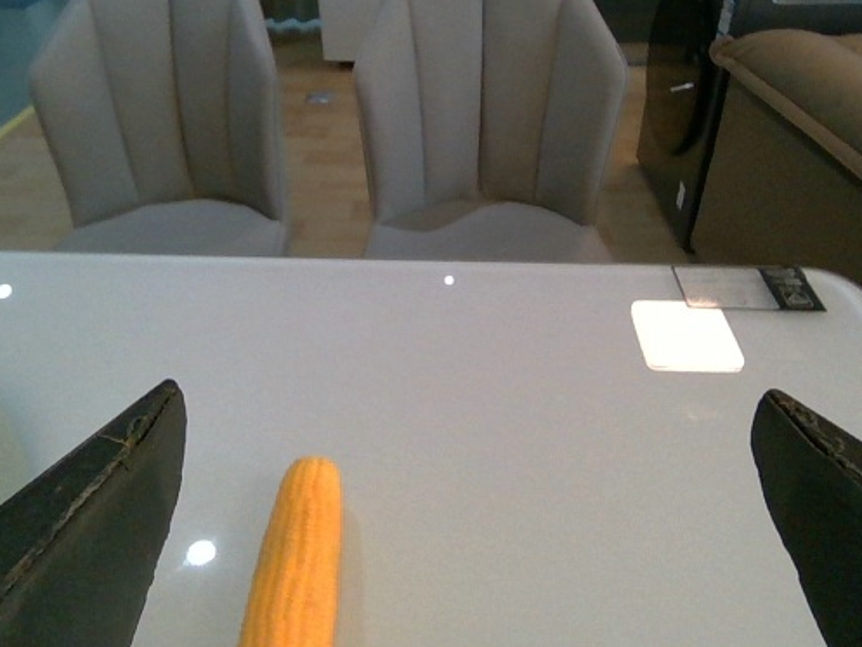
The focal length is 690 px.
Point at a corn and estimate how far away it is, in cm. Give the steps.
Location: (293, 561)
Edge pixels: (259, 558), (340, 566)
Size in the image = √((340 - 259)² + (566 - 558)²) = 81 px
Real size ≈ 4.7 cm
Distance from the camera = focal length · real size / size in the image = 690 · 4.7 / 81 = 40.0 cm
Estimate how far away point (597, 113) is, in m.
1.142
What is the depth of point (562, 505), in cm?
48.6
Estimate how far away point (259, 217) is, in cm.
134.1
